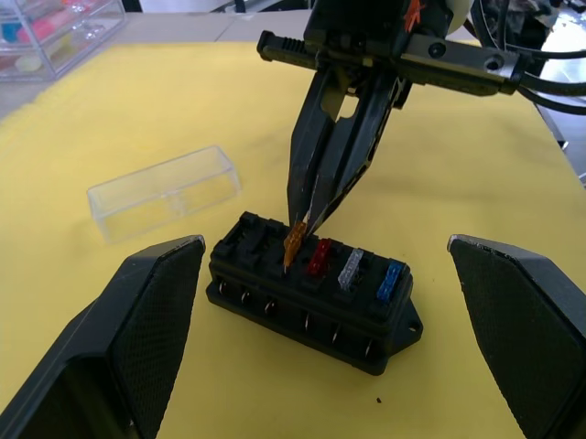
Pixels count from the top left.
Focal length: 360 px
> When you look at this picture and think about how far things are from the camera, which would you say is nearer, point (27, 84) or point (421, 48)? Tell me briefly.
Point (421, 48) is closest.
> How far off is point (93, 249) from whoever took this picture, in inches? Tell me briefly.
8.2 inches from the camera.
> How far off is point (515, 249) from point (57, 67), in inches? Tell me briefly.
It's about 21.8 inches.
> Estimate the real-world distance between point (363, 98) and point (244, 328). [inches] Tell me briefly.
They're about 4.5 inches apart.
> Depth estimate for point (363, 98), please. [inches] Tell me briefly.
It's about 5.9 inches away.
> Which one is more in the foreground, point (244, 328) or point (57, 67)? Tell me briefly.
Point (244, 328) is closest.
